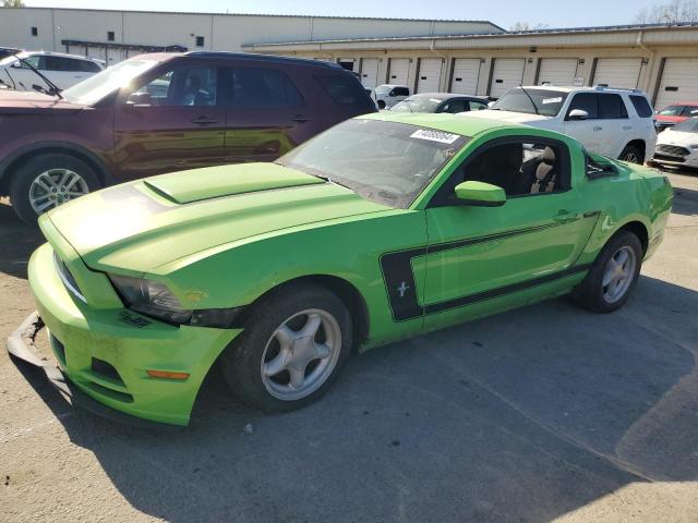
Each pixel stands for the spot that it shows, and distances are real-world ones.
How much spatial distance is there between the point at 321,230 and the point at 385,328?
28.0 inches

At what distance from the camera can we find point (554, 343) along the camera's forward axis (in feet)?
13.9

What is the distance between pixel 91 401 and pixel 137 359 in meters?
0.38

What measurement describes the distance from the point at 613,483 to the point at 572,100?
29.5ft

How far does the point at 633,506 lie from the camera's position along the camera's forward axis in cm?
263

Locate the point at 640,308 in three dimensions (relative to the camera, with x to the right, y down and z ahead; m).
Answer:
(2.51, 0.41, 5.08)

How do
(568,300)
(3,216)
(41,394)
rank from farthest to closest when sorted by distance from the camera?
(3,216)
(568,300)
(41,394)

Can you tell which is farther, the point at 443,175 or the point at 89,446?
the point at 443,175

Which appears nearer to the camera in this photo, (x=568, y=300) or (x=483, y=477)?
(x=483, y=477)

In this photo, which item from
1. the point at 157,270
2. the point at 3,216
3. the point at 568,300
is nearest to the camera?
the point at 157,270

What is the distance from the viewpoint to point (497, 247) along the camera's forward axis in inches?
146

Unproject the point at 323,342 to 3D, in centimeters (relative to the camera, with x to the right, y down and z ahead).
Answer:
(-14, 44, 320)

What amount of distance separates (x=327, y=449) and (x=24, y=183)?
422cm

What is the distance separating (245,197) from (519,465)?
2.00 metres

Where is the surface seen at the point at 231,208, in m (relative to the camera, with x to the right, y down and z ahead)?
(-0.62, -0.28, 3.12)

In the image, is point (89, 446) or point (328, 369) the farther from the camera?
point (328, 369)

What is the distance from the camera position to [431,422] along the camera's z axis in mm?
3133

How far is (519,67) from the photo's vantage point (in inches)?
1046

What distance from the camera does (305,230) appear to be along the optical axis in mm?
2928

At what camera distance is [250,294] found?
267 centimetres

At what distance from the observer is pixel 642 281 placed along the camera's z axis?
5.84m

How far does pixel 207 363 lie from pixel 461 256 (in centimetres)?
164

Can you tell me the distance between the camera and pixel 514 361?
12.8 ft
